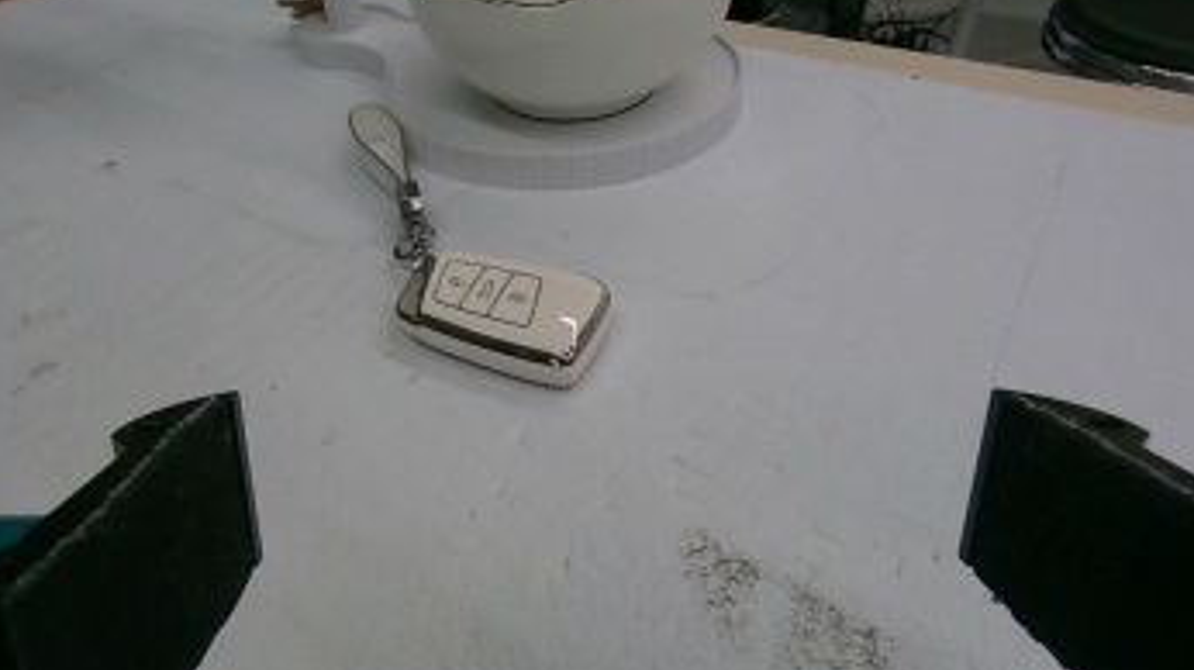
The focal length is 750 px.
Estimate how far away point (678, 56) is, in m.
0.29
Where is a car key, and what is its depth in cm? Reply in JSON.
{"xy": [509, 312], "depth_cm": 22.4}
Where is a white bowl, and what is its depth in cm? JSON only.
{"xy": [567, 43], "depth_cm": 26.7}
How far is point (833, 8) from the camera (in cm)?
148.7
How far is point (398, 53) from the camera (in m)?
0.37
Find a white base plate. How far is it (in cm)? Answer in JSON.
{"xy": [481, 143], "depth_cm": 30.6}
